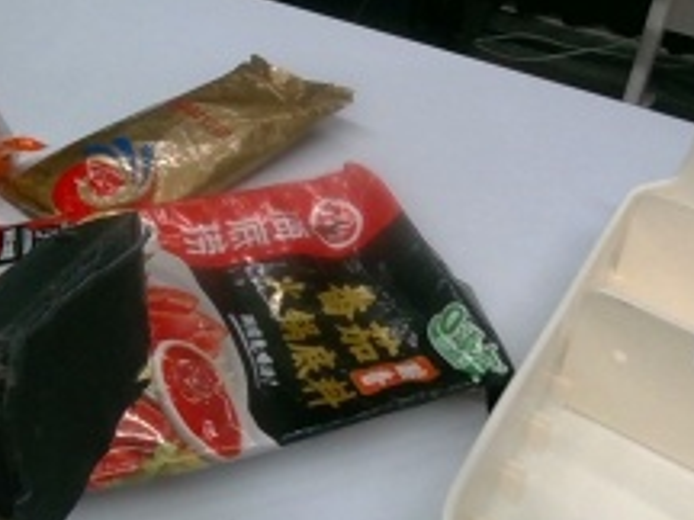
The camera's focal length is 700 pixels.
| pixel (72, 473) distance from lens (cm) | 8 |
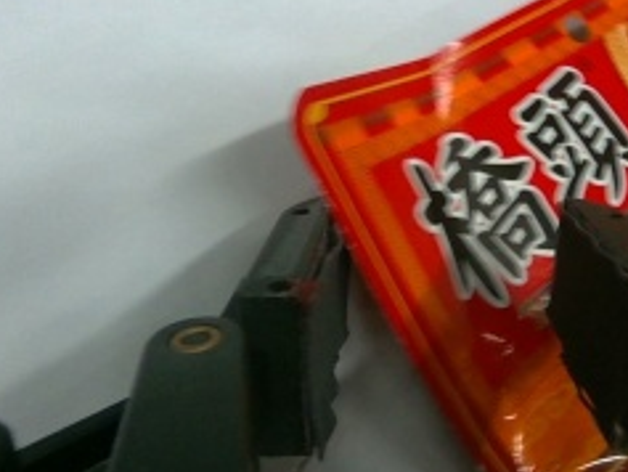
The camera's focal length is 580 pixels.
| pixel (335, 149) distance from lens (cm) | 10 |
